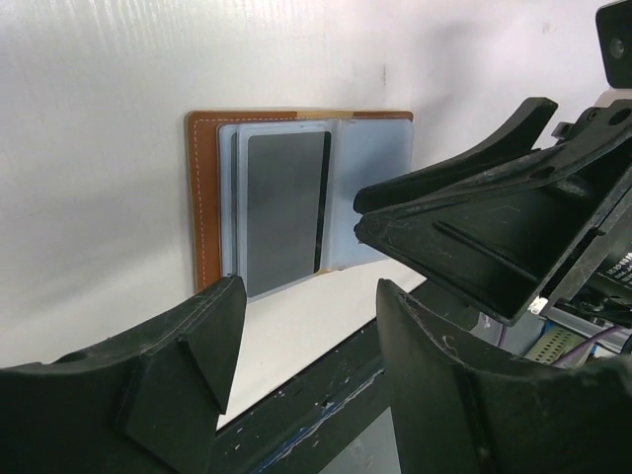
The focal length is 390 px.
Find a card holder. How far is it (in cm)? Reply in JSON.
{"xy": [277, 177], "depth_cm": 20.0}
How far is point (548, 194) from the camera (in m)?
0.167
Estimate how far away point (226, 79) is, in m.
0.169
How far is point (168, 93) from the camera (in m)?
0.155
